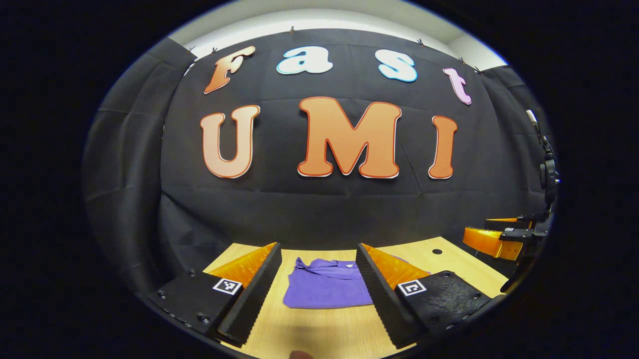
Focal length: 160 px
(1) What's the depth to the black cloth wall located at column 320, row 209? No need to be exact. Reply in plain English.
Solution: Approximately 60 cm.
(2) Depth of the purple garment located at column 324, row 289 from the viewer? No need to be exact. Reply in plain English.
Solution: It's about 32 cm away.
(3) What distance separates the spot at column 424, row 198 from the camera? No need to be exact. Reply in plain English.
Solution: Its depth is about 56 cm.
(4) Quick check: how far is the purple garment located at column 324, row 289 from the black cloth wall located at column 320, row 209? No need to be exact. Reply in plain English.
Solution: I'd say 34 cm.
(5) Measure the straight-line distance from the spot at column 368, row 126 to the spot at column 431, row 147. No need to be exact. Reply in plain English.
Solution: Somewhere around 28 cm.
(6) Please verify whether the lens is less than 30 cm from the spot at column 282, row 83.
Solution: no
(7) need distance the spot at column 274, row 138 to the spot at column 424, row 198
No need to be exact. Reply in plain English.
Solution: My estimate is 66 cm.
